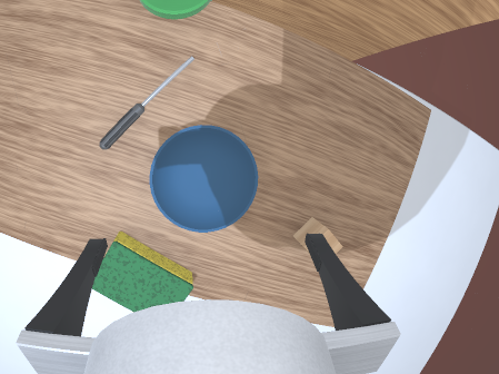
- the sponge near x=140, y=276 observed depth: 13 inches
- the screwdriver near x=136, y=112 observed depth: 13 inches
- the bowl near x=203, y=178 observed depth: 14 inches
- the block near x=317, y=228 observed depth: 14 inches
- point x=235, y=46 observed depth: 13 inches
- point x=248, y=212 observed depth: 15 inches
